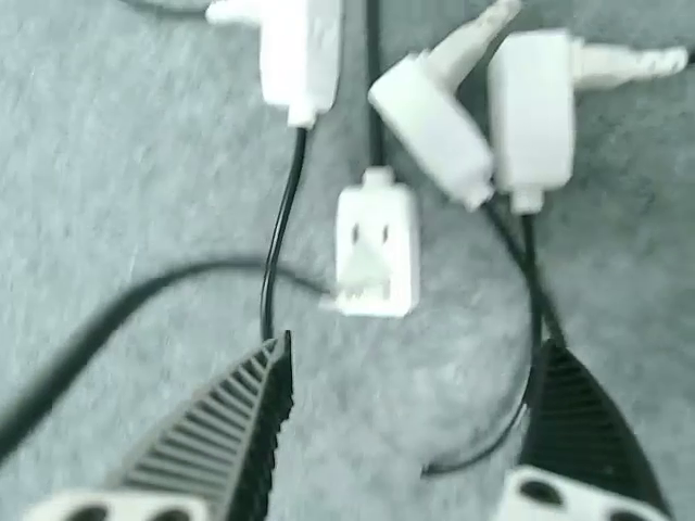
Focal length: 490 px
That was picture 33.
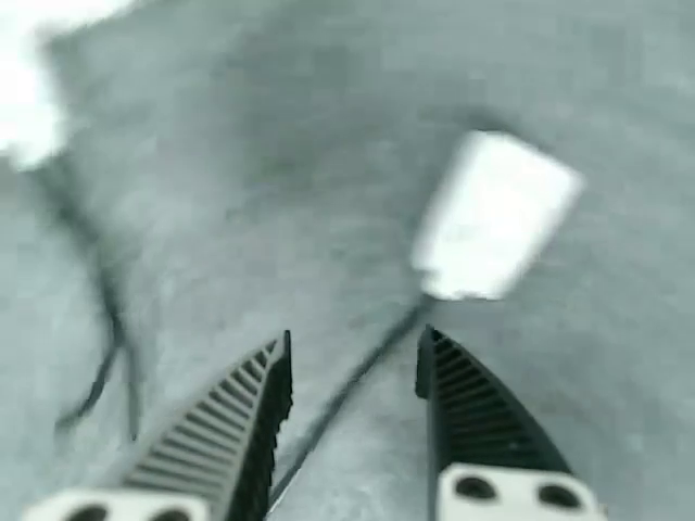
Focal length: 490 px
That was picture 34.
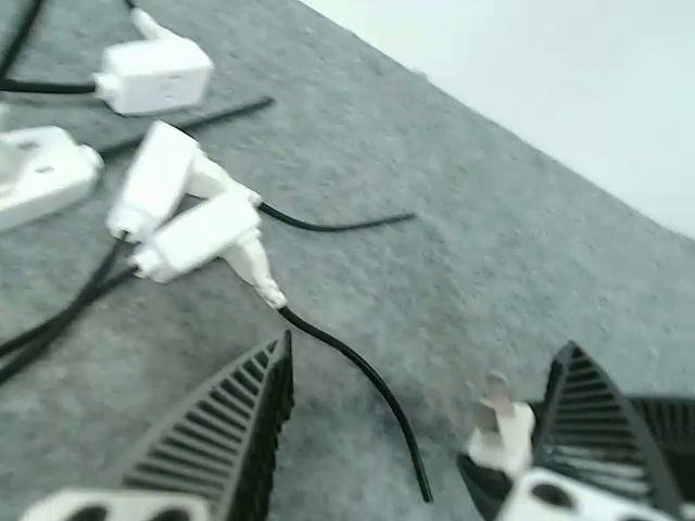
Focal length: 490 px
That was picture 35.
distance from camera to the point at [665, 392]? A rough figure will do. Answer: 43 cm
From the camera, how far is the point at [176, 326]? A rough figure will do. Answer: 21 cm
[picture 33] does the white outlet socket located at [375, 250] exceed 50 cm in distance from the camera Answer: no
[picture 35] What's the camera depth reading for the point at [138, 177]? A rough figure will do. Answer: 20 cm
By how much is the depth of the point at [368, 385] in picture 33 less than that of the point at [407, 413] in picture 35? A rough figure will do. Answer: 4 cm
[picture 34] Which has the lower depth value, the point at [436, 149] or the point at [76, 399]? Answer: the point at [436, 149]
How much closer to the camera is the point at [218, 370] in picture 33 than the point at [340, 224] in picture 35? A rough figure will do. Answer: 6 cm
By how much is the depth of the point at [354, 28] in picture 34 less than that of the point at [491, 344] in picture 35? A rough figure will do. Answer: 16 cm
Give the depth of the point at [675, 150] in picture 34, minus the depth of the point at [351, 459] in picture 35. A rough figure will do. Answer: -6 cm
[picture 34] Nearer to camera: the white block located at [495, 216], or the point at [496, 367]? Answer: the white block located at [495, 216]
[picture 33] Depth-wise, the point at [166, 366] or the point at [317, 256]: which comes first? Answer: the point at [317, 256]
